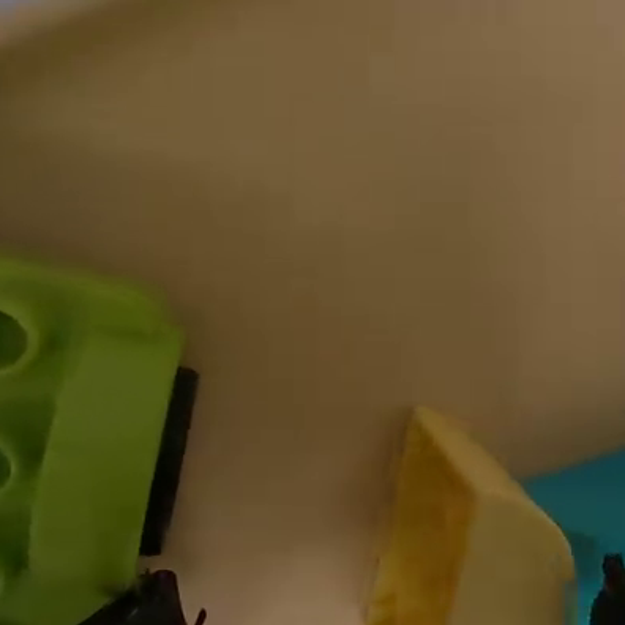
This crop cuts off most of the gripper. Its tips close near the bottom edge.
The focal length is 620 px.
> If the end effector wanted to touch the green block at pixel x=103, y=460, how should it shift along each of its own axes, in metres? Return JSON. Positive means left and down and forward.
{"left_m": 0.04, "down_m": -0.03, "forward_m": 0.00}
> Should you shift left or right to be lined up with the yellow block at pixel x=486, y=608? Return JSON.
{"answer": "right"}
